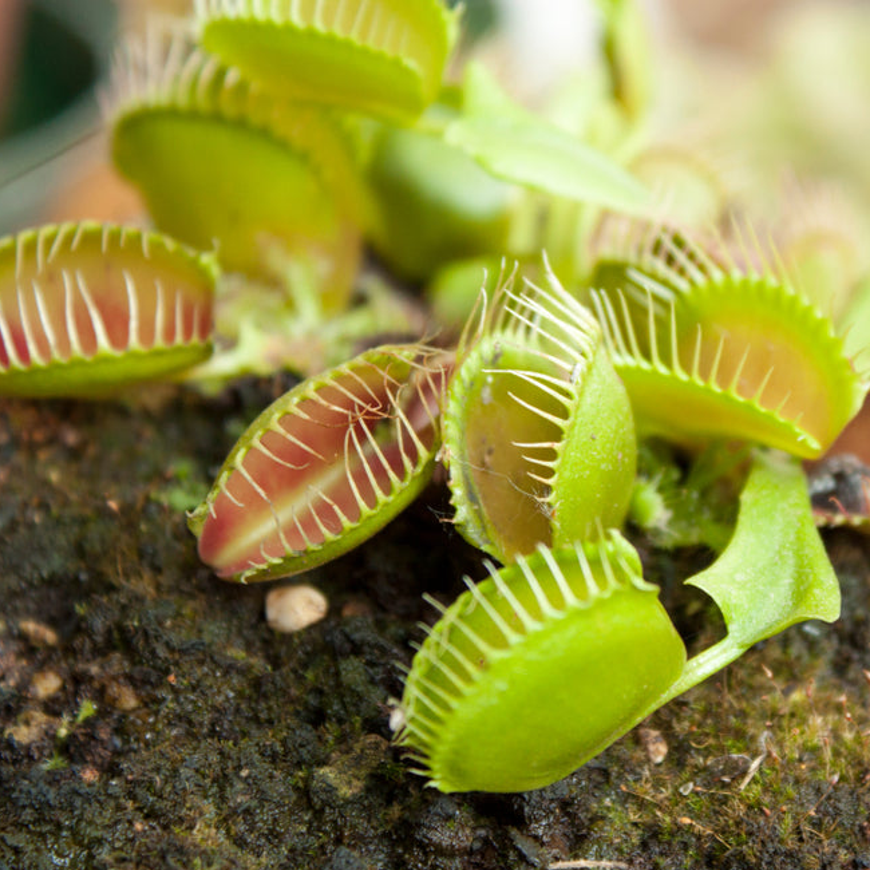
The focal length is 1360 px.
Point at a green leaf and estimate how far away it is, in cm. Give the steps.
Location: (764, 568)
Endpoints: (668, 699), (802, 469)
Size in the image = √((802 − 668)² + (699 − 469)²) = 266 px
True size ≈ 2.1 cm
Distance from the camera = focal length × true size ÷ size in the image = 1360 × 2.1 ÷ 266 = 10.7 cm
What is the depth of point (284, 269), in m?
0.136
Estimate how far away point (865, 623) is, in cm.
12.0
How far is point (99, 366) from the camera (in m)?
0.113
